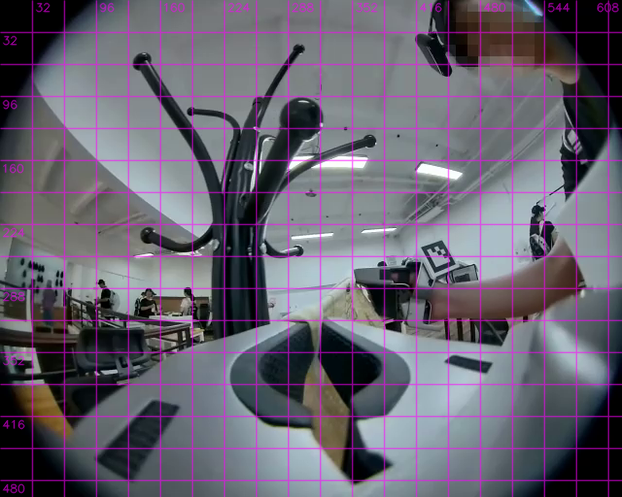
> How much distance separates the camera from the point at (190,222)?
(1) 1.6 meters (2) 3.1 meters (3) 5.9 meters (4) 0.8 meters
1
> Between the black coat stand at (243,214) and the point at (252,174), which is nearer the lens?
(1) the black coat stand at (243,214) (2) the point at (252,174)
1
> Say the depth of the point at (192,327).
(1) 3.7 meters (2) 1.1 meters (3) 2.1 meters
3
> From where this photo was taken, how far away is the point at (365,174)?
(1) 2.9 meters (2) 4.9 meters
1
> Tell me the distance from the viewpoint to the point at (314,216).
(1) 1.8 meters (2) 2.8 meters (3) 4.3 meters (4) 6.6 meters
3
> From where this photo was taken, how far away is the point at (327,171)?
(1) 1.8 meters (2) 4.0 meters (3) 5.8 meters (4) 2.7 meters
4
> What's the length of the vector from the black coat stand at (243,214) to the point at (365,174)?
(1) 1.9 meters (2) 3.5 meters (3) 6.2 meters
2
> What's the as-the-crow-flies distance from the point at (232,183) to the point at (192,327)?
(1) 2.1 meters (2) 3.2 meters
2
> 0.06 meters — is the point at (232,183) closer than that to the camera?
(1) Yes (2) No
2
